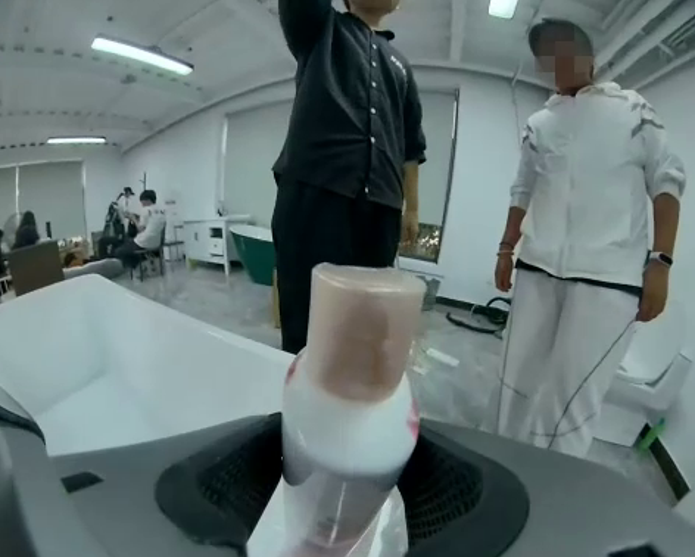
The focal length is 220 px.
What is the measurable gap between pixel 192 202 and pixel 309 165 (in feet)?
12.848

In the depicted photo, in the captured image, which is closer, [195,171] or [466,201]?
[466,201]

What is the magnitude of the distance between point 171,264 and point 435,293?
159.98 inches

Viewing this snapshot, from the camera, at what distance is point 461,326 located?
1.883 meters

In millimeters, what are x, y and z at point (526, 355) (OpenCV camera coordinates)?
(566, 225, 562)

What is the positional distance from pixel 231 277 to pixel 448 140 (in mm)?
3092

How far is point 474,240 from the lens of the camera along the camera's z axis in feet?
7.392

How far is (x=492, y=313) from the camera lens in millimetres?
2105

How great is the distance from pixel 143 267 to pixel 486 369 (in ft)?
13.248

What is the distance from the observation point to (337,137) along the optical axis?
0.466 meters

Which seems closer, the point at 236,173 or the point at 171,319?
the point at 171,319

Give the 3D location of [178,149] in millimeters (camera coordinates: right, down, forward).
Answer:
(-2926, -2384, 3146)

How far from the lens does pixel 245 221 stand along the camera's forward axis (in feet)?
9.814

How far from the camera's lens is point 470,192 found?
2.191 m

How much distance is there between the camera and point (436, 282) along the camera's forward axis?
7.193 feet

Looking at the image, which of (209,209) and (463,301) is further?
(209,209)

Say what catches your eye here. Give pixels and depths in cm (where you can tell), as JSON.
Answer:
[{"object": "bathtub", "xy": [120, 366]}, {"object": "bottle", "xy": [345, 380], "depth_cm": 6.0}]

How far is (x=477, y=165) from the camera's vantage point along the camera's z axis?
6.934ft
